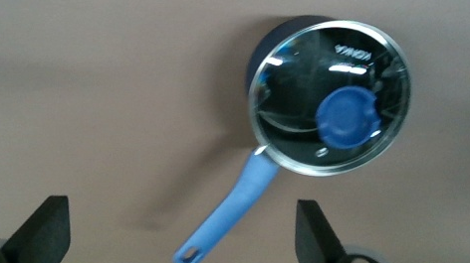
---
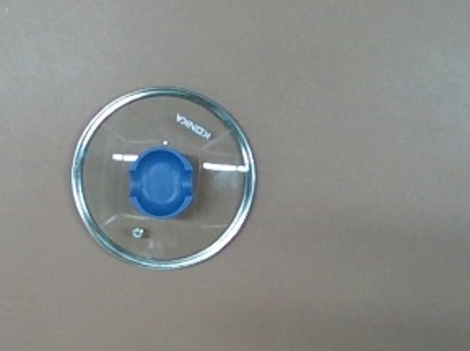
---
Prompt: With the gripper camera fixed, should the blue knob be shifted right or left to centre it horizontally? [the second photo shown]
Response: Right

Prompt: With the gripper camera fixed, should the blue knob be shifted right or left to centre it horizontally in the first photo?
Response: Left

